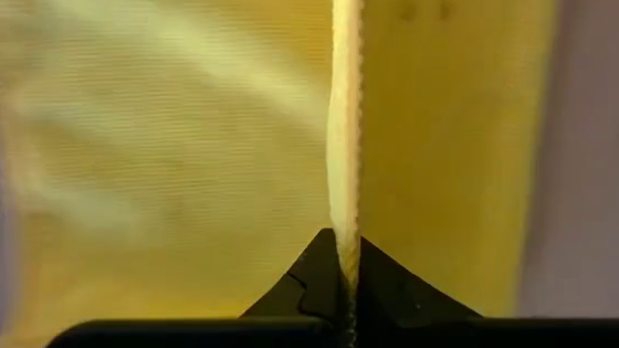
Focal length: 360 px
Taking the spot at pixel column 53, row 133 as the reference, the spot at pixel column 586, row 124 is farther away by 20 mm.
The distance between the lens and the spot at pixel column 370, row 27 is 123 mm.
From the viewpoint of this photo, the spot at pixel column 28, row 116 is 117 mm away.
